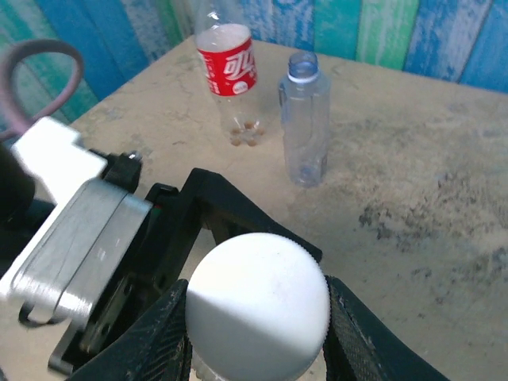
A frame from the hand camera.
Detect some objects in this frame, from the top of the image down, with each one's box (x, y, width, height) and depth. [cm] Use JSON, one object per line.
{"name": "coca-cola bottle", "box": [194, 0, 71, 147], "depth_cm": 37.1}
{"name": "clear plastic bottle", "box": [279, 52, 52, 135], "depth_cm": 31.7}

